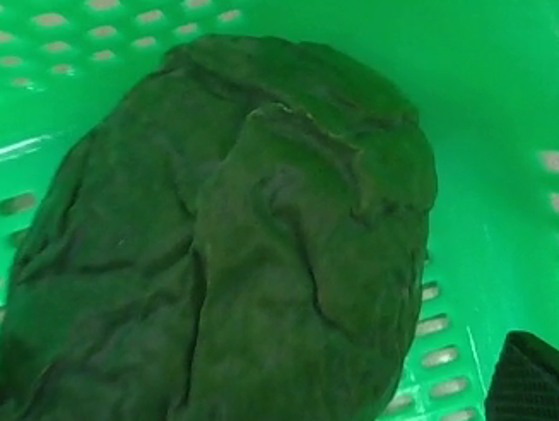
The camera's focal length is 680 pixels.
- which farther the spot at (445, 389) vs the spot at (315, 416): The spot at (445, 389).
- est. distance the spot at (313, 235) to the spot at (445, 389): 7.4 cm.
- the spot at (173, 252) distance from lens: 8.0 cm.
